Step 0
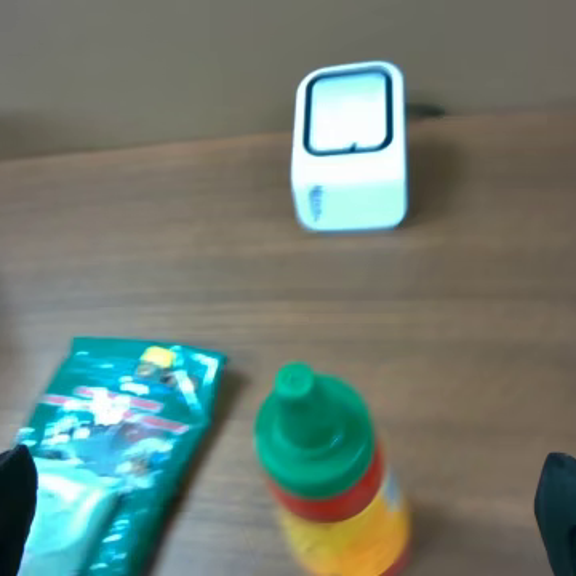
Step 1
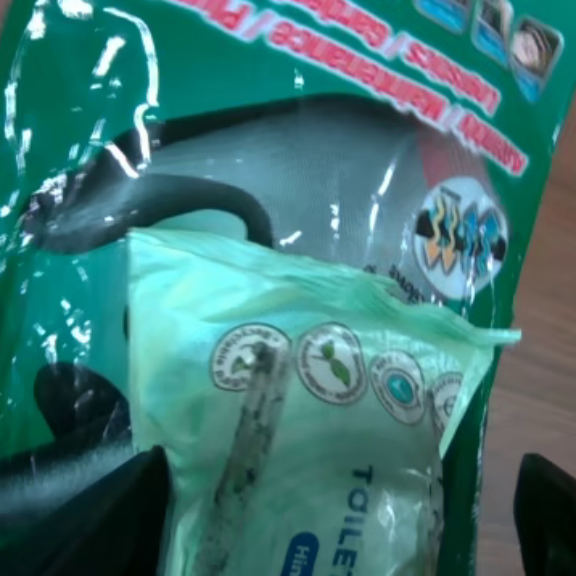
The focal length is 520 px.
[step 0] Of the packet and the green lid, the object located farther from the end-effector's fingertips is the packet.
